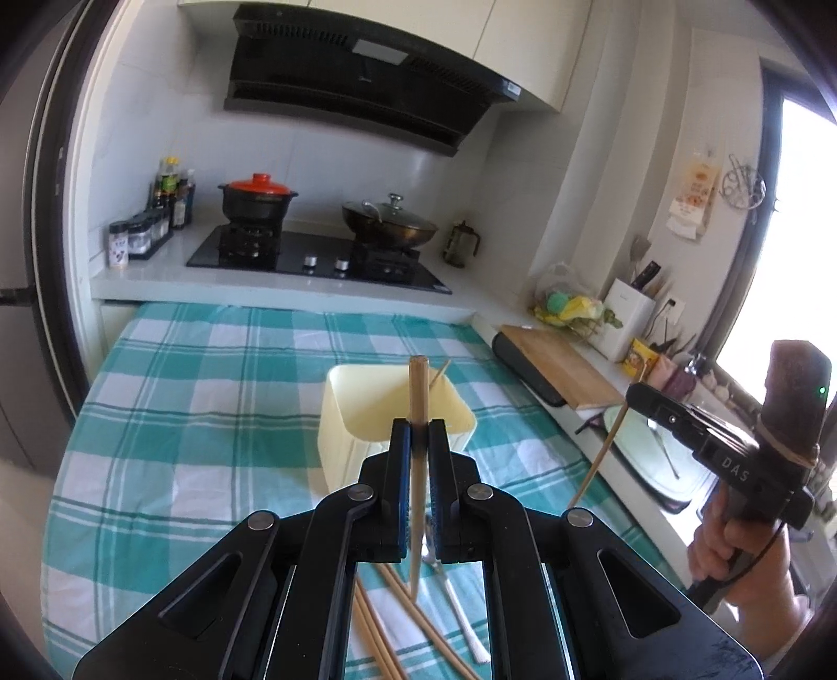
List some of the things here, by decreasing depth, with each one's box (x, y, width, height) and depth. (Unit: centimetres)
glass french press: [442, 221, 39, 47]; 128.2 cm
white knife block: [589, 279, 66, 83]; 85.2 cm
black gas stove: [187, 224, 264, 70]; 76.4 cm
black pot with red lid: [219, 173, 79, 63]; 73.6 cm
sauce bottle: [160, 156, 19, 73]; 71.2 cm
wooden cutting board: [500, 325, 124, 85]; 64.9 cm
cream plastic container: [318, 364, 159, 128]; 42.4 cm

